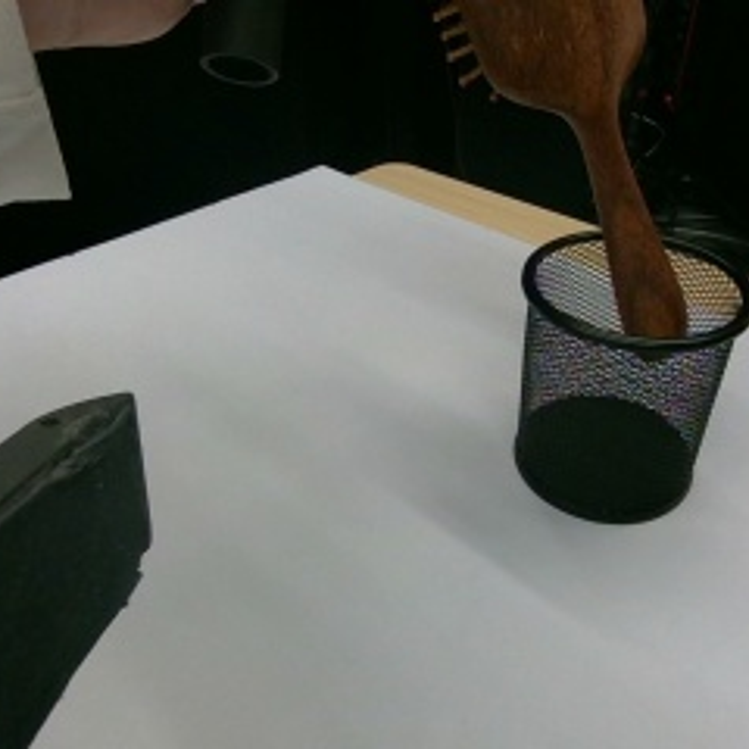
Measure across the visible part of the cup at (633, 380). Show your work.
Real size: about 7.6 cm
Endpoints: (526, 340), (710, 409)
Size in pixels = sqrt((710 - 526)^2 + (409 - 340)^2) = 197 px
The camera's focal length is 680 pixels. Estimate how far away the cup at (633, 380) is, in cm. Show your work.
Distance from the camera = focal length * real size / size in pixels = 680 * 7.6 / 197 = 26.2 cm
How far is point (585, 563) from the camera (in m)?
0.276
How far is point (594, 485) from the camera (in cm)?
28.4
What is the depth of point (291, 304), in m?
0.444
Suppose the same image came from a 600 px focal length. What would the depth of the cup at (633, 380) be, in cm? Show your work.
Distance from the camera = focal length * real size / size in pixels = 600 * 7.6 / 197 = 23.1 cm
